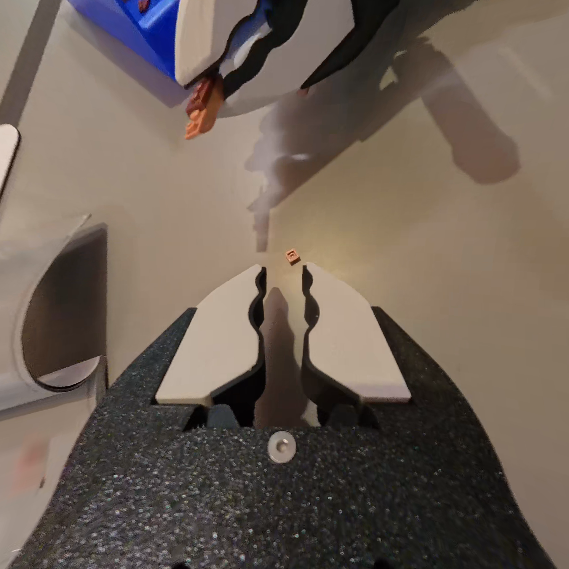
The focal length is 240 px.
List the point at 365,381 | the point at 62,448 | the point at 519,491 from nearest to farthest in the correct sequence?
the point at 365,381 < the point at 519,491 < the point at 62,448

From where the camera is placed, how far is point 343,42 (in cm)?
13.1

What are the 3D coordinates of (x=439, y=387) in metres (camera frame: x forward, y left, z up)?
(0.065, -0.042, -0.028)

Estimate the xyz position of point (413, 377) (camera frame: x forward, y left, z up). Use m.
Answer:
(0.068, -0.037, -0.026)

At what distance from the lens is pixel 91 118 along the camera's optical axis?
0.256m

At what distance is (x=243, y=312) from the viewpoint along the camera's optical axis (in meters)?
0.092

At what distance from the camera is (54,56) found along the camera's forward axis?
11.91 inches

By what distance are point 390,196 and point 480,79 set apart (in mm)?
111

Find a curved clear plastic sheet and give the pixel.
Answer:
[61,308]

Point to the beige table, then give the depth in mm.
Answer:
[431, 277], 147 mm

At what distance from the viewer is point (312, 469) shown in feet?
0.152

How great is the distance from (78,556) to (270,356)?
0.121 meters

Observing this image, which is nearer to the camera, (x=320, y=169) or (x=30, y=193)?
(x=320, y=169)

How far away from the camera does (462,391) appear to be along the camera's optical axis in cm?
13.0

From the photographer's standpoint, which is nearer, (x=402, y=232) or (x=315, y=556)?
(x=315, y=556)

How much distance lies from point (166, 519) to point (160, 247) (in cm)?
18.8

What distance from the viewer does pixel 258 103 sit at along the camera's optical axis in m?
0.131

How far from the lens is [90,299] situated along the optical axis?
0.196 m

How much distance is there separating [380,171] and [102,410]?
196mm

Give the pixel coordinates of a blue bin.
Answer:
[138, 40]
